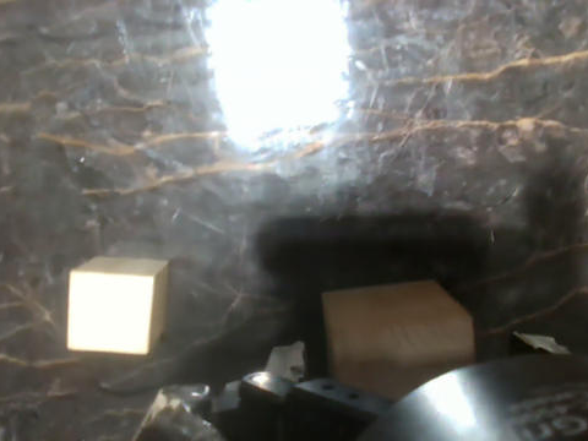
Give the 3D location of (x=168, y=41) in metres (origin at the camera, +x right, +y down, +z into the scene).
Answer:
(-0.050, -0.071, 0.222)

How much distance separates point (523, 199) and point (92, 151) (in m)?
0.179

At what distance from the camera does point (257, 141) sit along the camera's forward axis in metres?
0.228

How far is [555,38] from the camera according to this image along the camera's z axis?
0.224 meters

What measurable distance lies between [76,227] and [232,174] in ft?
0.221

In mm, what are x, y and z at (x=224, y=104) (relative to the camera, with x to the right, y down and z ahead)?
(-28, -47, 226)

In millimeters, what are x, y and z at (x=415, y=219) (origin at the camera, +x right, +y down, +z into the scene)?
(52, 0, 233)

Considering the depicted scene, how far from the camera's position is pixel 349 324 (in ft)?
0.578

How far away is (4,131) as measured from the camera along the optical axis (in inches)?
8.88

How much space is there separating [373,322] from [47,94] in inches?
6.13

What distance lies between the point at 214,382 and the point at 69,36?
6.04 inches

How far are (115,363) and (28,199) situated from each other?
77 millimetres

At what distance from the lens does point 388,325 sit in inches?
6.85

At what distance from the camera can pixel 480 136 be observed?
0.229 metres

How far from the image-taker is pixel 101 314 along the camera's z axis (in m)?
0.204

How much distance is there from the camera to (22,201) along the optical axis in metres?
0.229

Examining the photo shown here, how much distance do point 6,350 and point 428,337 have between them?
0.579ft

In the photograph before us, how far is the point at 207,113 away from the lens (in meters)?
0.226
